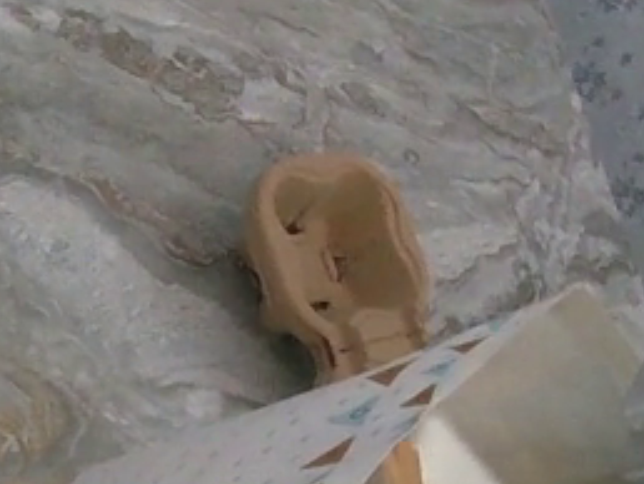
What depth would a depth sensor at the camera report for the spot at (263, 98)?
~0.616m.
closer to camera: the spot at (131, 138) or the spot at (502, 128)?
The spot at (131, 138).
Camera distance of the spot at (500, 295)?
~0.693m.
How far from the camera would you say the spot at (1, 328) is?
~0.448m.
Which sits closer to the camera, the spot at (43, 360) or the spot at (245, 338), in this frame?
The spot at (43, 360).
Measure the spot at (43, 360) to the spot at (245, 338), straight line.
~0.121m.
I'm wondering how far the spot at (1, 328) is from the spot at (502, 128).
~0.449m.
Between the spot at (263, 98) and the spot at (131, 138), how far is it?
~0.107m.
